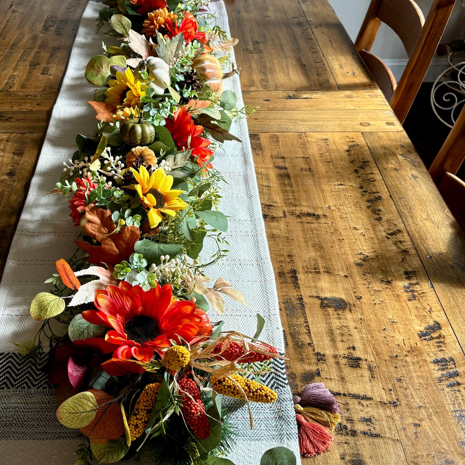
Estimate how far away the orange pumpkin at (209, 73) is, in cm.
117.3
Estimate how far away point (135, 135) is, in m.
0.940
